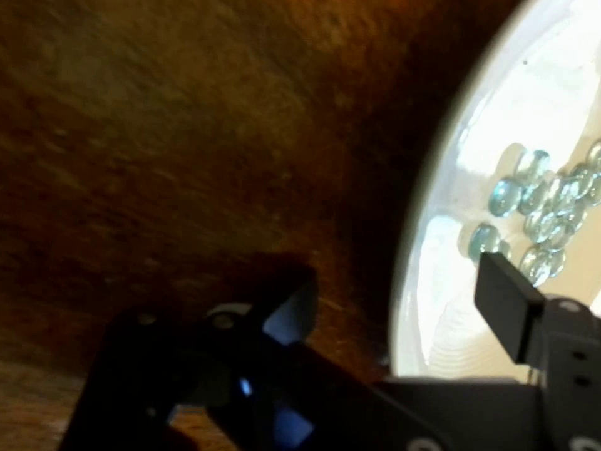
| depth of the point at (352, 94) | 136 mm |
| depth of the point at (219, 63) | 107 mm |
| depth of the point at (421, 198) | 127 mm |
| depth of the point at (89, 129) | 95 mm |
| depth of the point at (487, 426) | 83 mm |
